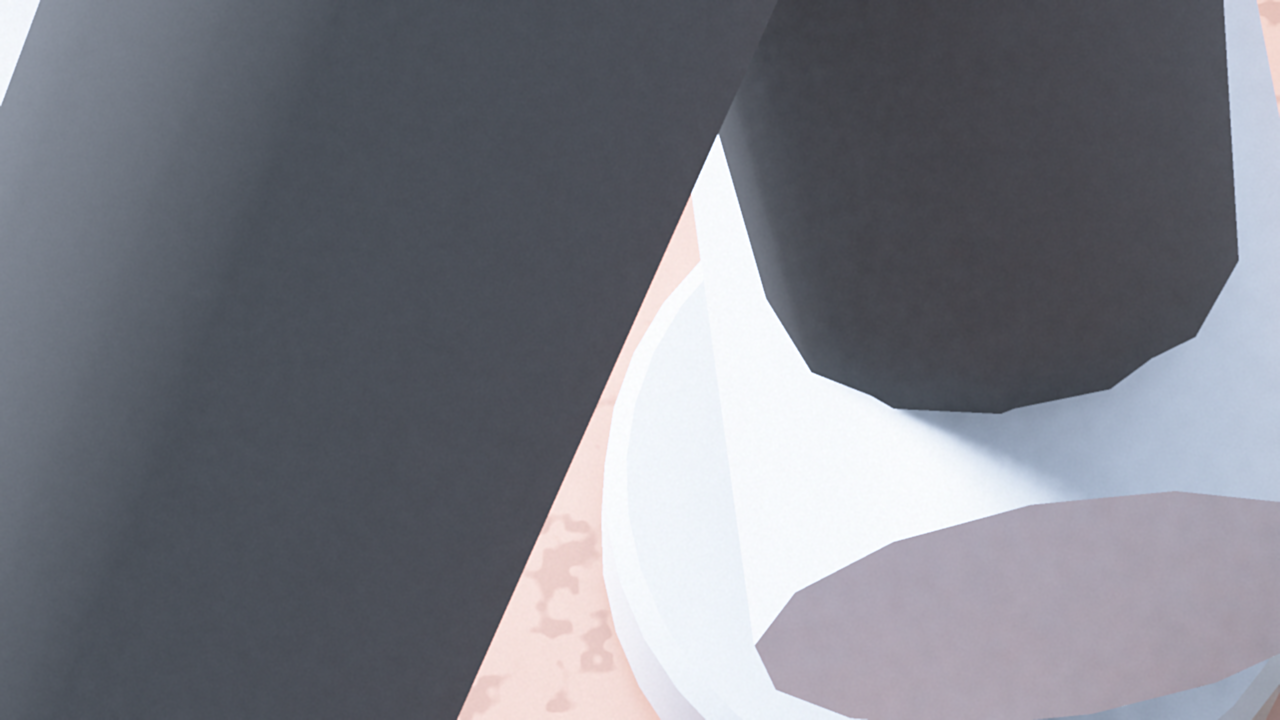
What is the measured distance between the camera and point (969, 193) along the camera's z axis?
706mm

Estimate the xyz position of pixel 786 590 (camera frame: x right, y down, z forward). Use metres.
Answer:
(0.025, 0.040, 0.805)

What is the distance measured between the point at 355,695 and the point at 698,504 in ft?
1.117

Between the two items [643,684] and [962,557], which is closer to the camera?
[962,557]

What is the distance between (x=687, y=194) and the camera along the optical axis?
22.49 inches

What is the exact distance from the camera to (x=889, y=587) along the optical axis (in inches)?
31.64

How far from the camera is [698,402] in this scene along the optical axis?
926mm

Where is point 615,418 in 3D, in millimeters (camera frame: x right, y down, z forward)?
(-5, 12, 928)

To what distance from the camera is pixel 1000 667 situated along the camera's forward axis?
84.7 cm

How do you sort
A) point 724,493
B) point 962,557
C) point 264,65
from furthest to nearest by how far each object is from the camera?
point 724,493 → point 962,557 → point 264,65

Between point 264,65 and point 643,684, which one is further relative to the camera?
point 643,684

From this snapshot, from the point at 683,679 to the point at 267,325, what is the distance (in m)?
0.365

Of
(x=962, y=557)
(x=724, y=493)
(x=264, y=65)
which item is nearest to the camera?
(x=264, y=65)

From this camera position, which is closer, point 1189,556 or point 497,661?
point 1189,556

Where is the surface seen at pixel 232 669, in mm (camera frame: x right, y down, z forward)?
(-50, 38, 571)

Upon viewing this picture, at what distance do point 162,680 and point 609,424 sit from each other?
1.297ft

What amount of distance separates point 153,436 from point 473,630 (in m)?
0.056

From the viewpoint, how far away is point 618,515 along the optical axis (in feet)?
3.011

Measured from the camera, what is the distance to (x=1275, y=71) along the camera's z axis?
100.1cm

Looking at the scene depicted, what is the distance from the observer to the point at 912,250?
0.729m

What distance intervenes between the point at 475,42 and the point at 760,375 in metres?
0.289

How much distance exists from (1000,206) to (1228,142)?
0.066 m

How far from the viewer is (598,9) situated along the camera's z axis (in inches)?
21.13
